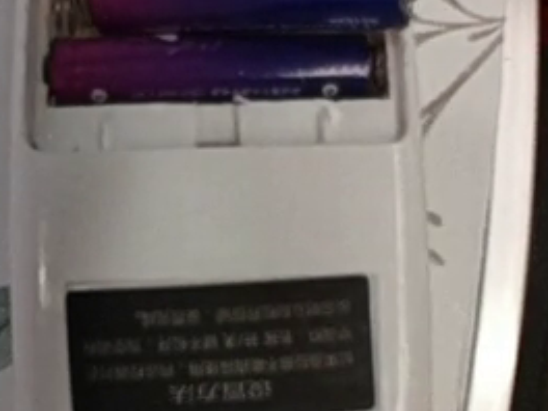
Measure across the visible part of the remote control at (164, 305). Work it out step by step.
Physical span ≈ 5.2 cm
Endpoints: (14, 308), (427, 300)
Span in pixels = sqrt((427 - 14)^2 + (308 - 300)^2) = 413 px
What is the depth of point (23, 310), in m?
0.084
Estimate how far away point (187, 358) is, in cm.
8.3
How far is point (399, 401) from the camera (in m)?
0.084
